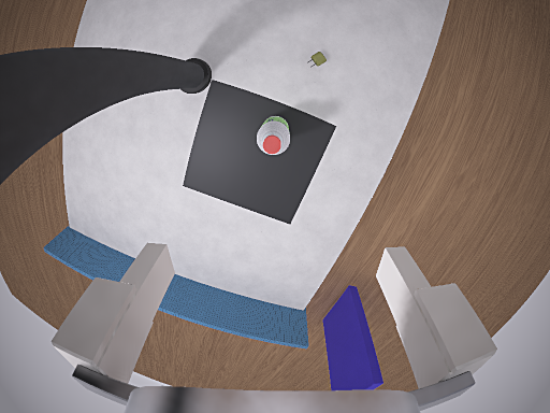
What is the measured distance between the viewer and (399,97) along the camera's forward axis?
507 millimetres

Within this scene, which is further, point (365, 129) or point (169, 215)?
point (169, 215)

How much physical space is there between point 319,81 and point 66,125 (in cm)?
52.5

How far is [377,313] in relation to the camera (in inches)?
75.26

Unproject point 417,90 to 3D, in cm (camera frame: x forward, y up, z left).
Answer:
(49.4, 30.0, -37.0)

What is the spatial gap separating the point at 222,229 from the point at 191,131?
29.6 cm

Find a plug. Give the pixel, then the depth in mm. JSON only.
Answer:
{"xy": [318, 58], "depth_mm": 461}

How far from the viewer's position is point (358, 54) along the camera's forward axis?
0.468 m

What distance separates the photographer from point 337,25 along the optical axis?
43.8 cm

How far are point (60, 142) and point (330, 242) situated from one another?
1996 millimetres

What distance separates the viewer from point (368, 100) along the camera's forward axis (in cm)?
51.8

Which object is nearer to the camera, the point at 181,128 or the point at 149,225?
the point at 181,128

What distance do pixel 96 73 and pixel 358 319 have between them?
1.718m

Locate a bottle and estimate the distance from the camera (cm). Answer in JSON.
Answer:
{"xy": [273, 141], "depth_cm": 37.9}

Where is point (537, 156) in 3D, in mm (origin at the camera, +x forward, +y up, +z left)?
(1149, 443, -2328)

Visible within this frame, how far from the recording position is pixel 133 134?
0.571 meters

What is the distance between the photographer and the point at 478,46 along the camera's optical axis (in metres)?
0.890

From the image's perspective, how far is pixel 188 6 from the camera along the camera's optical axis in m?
0.419
